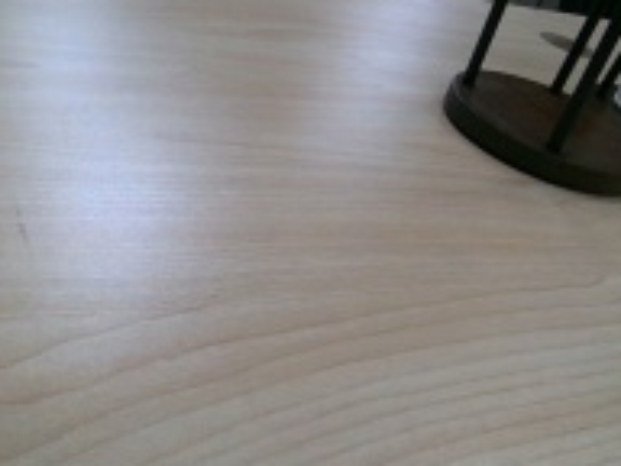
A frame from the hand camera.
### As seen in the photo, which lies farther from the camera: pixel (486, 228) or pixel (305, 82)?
Pixel (305, 82)

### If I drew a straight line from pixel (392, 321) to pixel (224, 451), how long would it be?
76mm

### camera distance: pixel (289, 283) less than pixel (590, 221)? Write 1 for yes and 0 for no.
1

